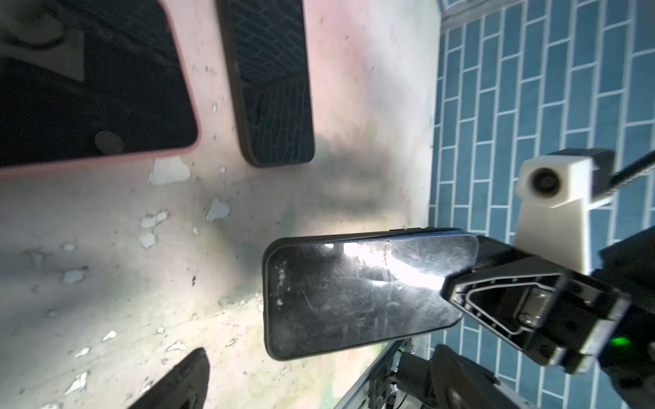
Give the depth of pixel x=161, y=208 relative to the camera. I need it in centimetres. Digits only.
12.6
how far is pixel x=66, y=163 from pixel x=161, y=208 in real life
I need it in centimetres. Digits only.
4.0
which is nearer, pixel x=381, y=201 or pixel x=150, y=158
pixel x=150, y=158
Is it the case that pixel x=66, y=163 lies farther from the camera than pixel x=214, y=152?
no
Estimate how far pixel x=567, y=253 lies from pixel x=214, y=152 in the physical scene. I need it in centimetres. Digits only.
24.4
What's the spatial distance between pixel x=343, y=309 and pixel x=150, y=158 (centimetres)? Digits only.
13.0
